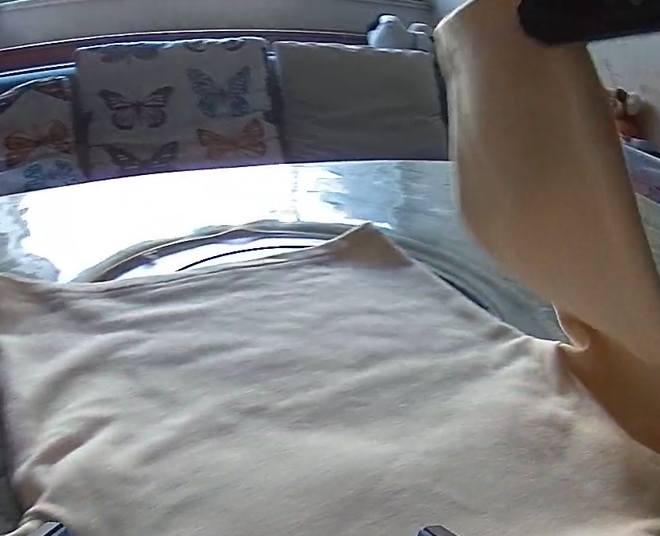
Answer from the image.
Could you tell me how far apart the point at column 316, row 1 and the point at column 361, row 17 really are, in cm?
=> about 24.5 cm
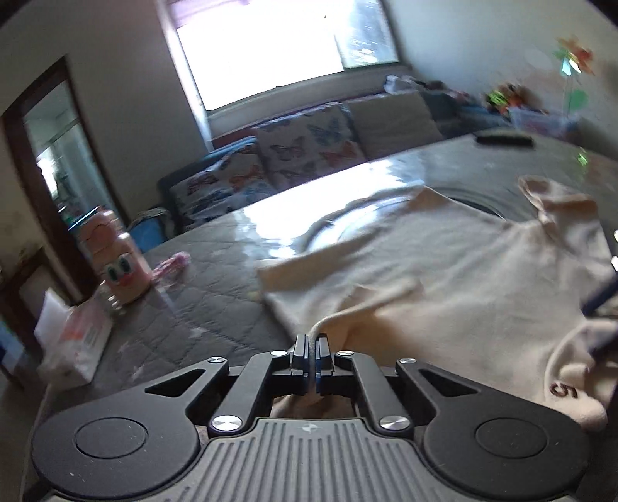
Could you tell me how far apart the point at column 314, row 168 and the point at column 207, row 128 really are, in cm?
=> about 107.9 cm
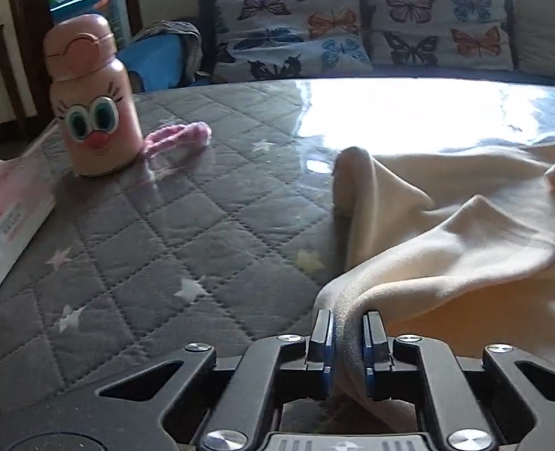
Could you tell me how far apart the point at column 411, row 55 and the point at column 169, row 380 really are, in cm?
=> about 167.5 cm
